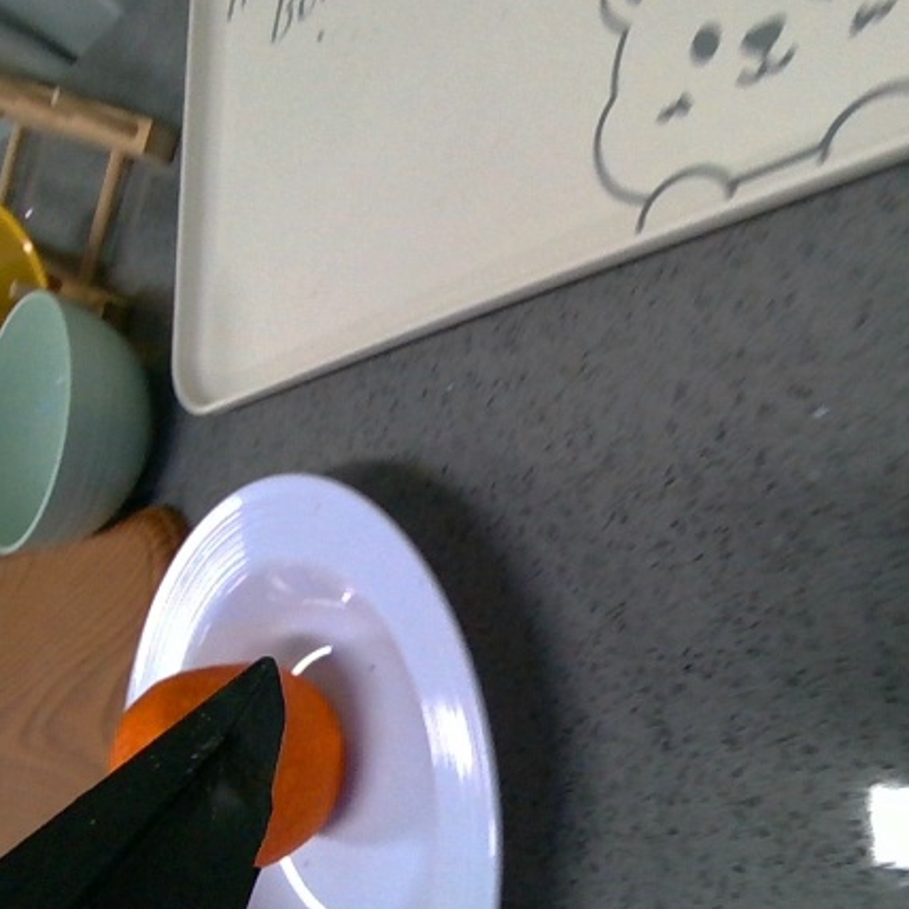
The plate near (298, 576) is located 0.234 meters from the end effector's fingertips.
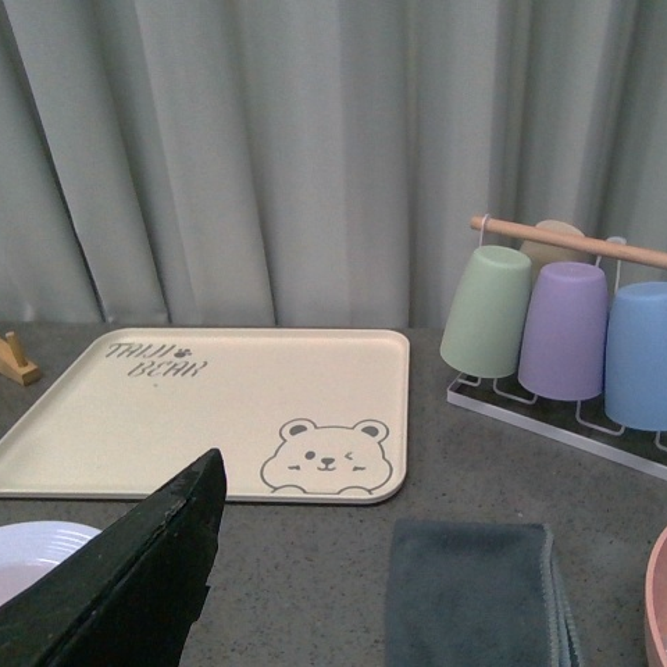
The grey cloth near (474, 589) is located 0.316 meters from the end effector's fingertips.
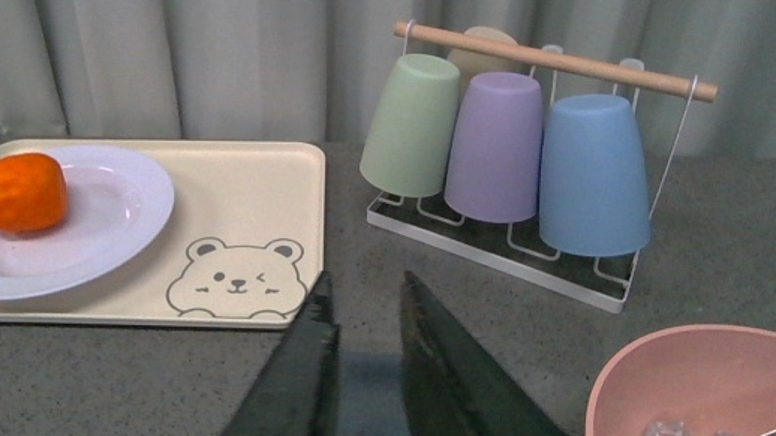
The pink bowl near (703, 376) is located 0.330 meters from the end effector's fingertips.
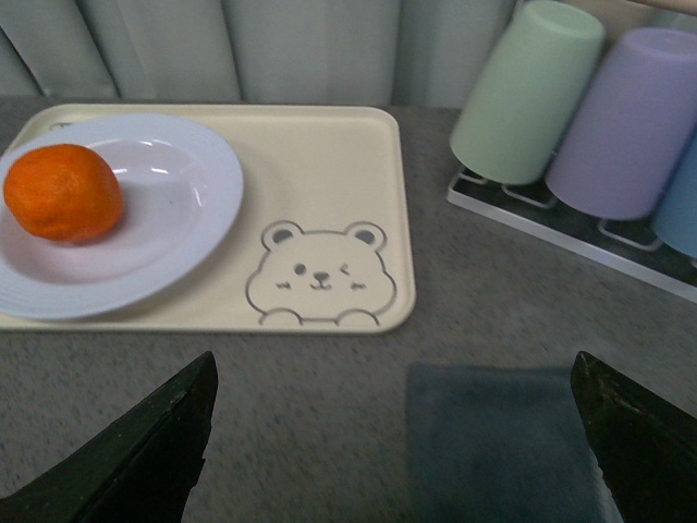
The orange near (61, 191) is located 0.315 meters from the end effector's fingertips.
